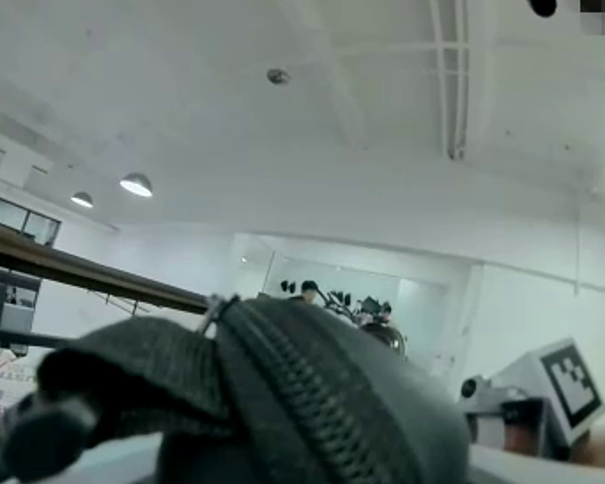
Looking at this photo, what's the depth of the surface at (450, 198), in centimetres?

Its depth is about 298.7cm.

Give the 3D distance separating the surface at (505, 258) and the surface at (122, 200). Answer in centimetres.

About 706.2cm, straight-line.

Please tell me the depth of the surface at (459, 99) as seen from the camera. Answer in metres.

That's 2.377m.

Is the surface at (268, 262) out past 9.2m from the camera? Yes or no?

No

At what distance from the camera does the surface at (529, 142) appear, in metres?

Its depth is about 2.473m.

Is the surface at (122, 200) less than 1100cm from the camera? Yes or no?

Yes

